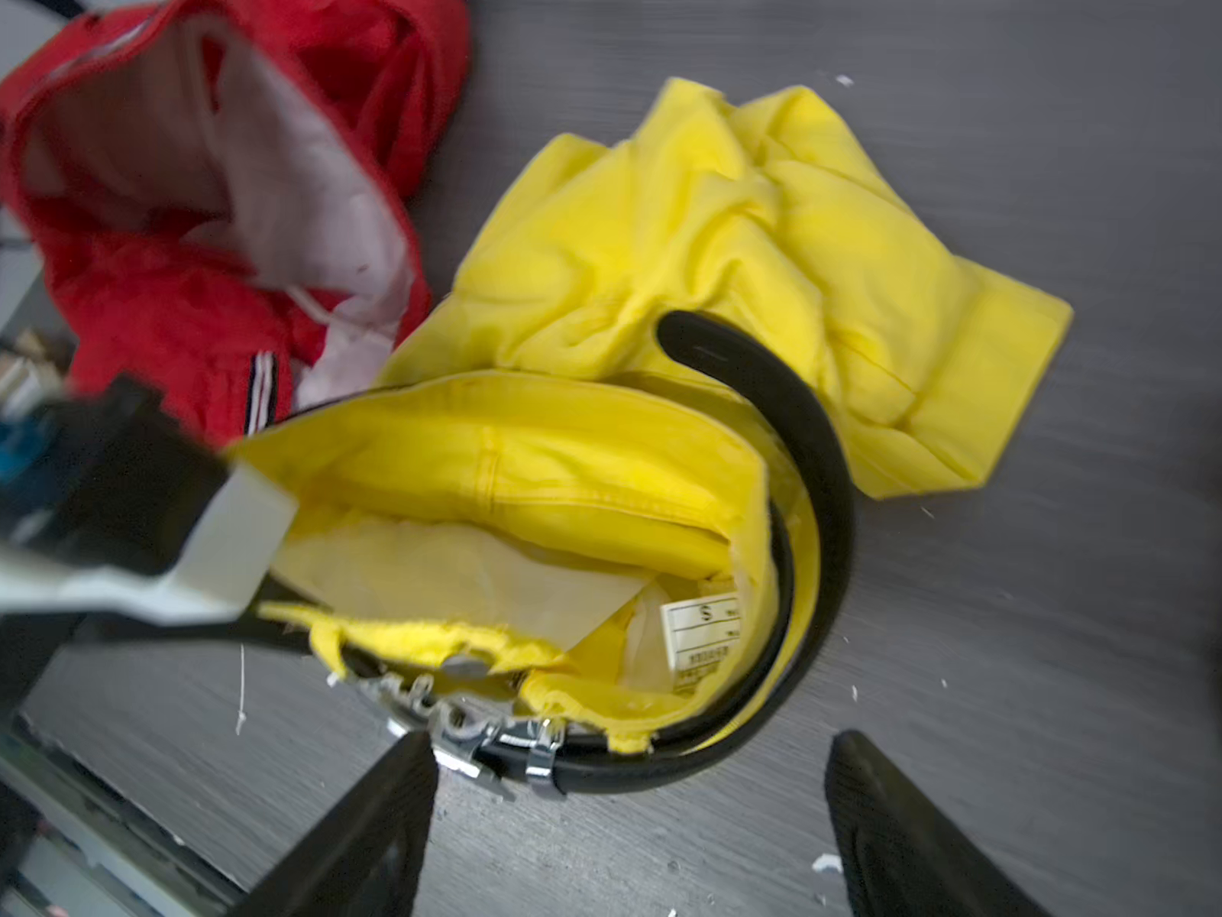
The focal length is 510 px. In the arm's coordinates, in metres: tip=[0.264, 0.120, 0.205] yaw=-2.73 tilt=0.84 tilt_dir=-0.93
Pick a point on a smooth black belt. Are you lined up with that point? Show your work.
Smooth black belt: pixel (822, 445)
Where the gripper would land if lowered vertically: (715, 706)
Offset right in the picture ≈ 0.052 m
Offset up in the picture ≈ 0.103 m
Picture right, in the arm's axes = (cos(yaw), sin(yaw)) = (cos(-2.73), sin(-2.73)) = (-0.916, -0.400)
Picture up, in the arm's axes = (-sin(yaw), cos(yaw)) = (0.400, -0.916)
Move = offset right * picture right + offset up * picture up = 0.052 * (-0.916, -0.400) + 0.103 * (0.400, -0.916) = (-0.006, -0.115) m
Target = tip + move = (0.264, 0.120) + (-0.006, -0.115) = (0.258, 0.005) m
Distance to move = sqrt((-0.006)^2 + (-0.115)^2) = 0.115 m
Lined up (within 0.02 m)? 0.115 >= 0.02, so no
